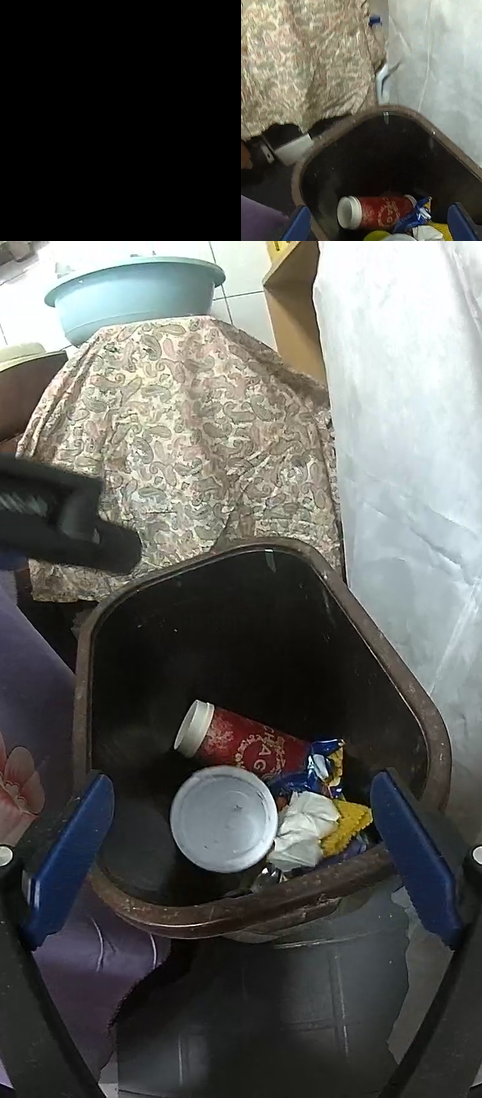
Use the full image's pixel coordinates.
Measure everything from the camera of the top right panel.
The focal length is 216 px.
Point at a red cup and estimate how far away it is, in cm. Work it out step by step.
Pixel: (378, 211)
Edge pixels: (376, 196), (376, 229)
Size in pixels = 229 − 196 = 33 px
True size ≈ 6.6 cm
Depth = focal length × true size ÷ size in pixels = 216 × 6.6 ÷ 33 = 43.2 cm
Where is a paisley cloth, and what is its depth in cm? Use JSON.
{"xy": [273, 46], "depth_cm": 43.9}
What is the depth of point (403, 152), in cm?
37.9
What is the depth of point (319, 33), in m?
0.497
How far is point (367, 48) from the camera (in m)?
0.595
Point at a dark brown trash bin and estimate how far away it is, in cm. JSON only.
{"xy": [342, 142], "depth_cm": 31.4}
